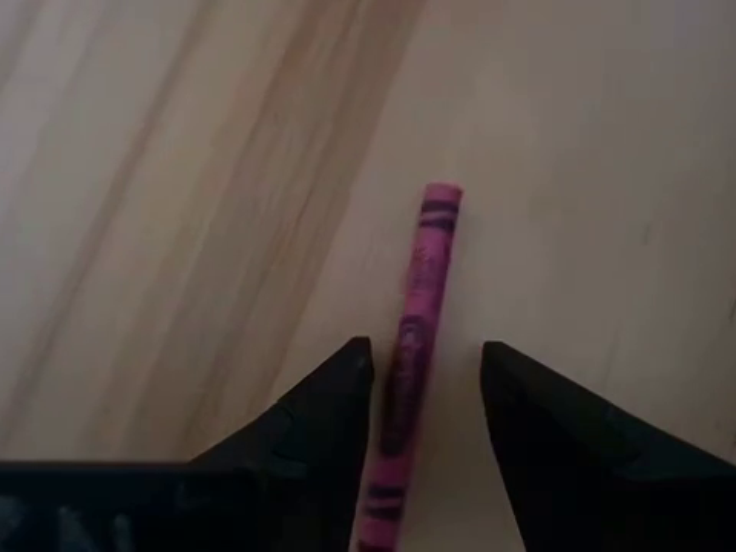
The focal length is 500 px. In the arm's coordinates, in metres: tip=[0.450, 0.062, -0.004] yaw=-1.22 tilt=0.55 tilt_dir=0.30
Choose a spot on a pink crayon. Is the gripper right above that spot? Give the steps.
Pink crayon: at (413, 313)
Going straight down, the gripper lands at: (429, 366)
Error right in the picture ≈ -0.004 m
Error up in the picture ≈ 0.011 m
Picture right, in the arm's axes = (cos(yaw), sin(yaw)) = (cos(-1.22), sin(-1.22)) = (0.344, -0.939)
Picture up, in the arm's axes = (-sin(yaw), cos(yaw)) = (0.939, 0.344)
Move = error right · picture right + error up · picture up = -0.004 · (0.344, -0.939) + 0.011 · (0.939, 0.344) = (0.009, 0.008) m
New position = tip + move = (0.450, 0.062) + (0.009, 0.008) = (0.459, 0.070) m
Length of the move = √(0.009² + 0.008²) = 0.012 m
Lined up (within 0.02 m)? 0.012 < 0.02, so yes
